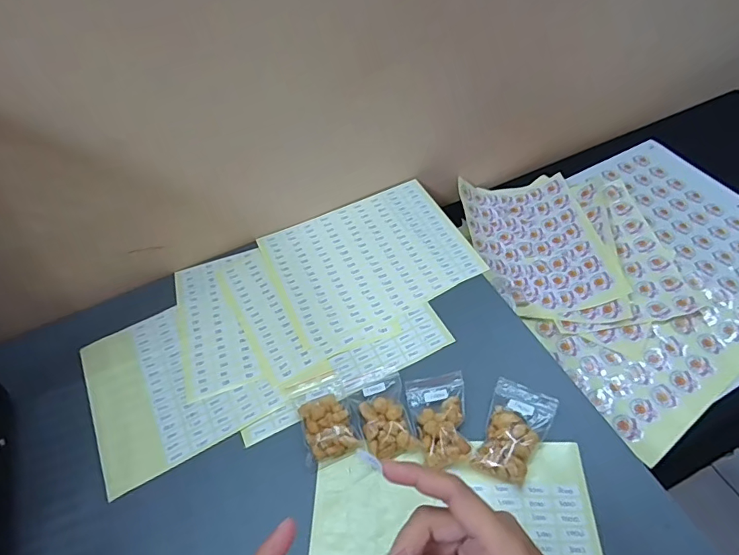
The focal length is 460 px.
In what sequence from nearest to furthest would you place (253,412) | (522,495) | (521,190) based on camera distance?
(522,495), (253,412), (521,190)

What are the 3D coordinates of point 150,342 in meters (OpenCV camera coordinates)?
(-0.221, 0.065, 0.468)

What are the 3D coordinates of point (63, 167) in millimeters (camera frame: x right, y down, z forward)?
(-288, -103, 436)

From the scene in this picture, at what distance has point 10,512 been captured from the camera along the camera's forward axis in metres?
0.364

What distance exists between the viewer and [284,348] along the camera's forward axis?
448mm

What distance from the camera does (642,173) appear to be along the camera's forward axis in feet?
2.176

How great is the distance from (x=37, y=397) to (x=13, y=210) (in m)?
0.173

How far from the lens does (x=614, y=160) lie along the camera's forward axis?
26.95 inches

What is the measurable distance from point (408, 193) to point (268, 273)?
0.642 ft

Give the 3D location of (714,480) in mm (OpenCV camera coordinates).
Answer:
(896, 527, 1205)

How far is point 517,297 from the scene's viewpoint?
533 millimetres

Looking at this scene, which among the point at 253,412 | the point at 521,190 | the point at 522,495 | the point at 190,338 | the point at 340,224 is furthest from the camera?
the point at 521,190

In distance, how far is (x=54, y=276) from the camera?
45.5 cm

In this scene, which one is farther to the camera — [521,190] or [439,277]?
[521,190]

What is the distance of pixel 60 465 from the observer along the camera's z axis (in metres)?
0.394

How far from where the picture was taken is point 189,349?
0.458m

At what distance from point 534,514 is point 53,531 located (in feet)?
1.212

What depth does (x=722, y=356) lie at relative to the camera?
481 mm

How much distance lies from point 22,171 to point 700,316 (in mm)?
692

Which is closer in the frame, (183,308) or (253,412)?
(253,412)

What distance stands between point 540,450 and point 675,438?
0.538 ft

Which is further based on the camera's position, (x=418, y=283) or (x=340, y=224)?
(x=340, y=224)

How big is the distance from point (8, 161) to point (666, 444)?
64.4 cm
